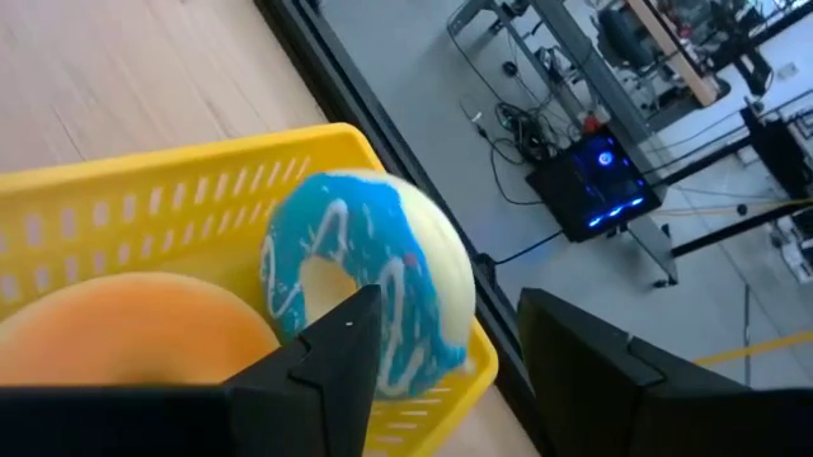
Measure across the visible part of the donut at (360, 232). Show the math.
Physical size ≈ 8.0 cm
Edges: (273, 213), (467, 338)
Apparent size = sqrt((467 - 273)^2 + (338 - 213)^2) = 231 px
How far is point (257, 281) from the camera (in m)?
0.168
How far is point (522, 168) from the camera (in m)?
2.226
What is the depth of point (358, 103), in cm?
24.1
